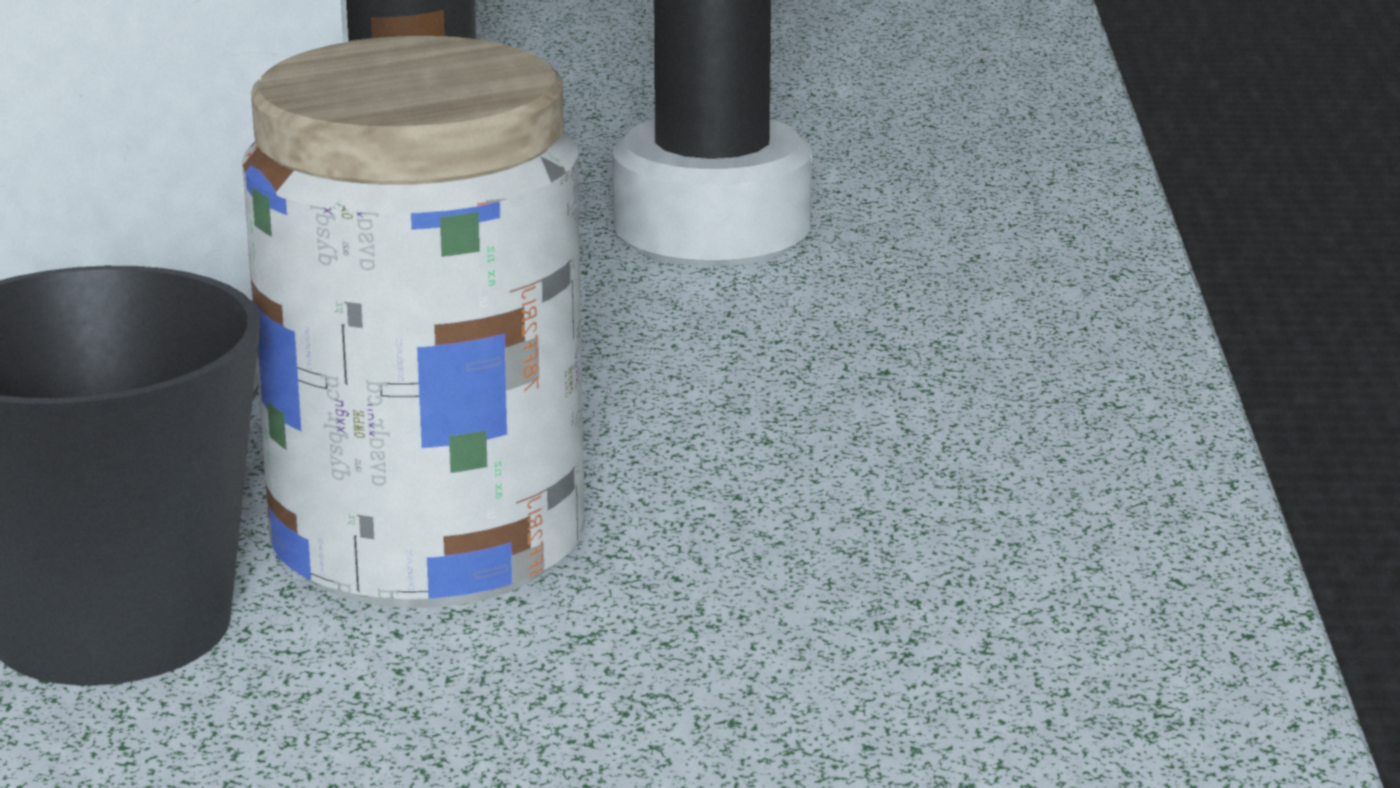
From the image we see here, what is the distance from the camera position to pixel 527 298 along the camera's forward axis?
2.206 ft

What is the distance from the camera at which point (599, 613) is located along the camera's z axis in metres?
0.698

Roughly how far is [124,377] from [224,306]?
1.56 inches

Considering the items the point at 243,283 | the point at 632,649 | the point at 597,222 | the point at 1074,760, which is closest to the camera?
the point at 1074,760

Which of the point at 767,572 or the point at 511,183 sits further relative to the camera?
the point at 767,572

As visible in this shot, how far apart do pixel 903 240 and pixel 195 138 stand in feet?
0.824

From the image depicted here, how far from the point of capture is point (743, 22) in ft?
2.945

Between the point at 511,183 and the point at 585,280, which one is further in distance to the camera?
the point at 585,280

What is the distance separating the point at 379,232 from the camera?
2.138ft

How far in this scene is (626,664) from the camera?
0.674m

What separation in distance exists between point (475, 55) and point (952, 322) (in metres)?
0.234

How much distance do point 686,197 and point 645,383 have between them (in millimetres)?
99

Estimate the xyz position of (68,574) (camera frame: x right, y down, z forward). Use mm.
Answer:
(-151, 43, 646)

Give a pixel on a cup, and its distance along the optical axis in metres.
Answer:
(120,468), 0.632 metres

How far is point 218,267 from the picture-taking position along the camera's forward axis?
858 mm

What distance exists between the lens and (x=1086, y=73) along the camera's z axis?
3.662ft

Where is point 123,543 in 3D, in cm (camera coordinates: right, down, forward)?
(-13.7, 3.6, 64.4)

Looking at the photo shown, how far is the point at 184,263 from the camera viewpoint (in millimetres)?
853
